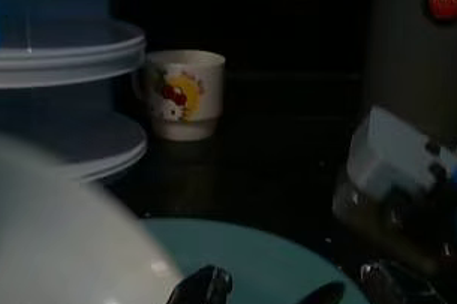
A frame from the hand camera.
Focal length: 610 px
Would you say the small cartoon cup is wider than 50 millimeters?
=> yes
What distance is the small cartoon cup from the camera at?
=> around 609 millimeters
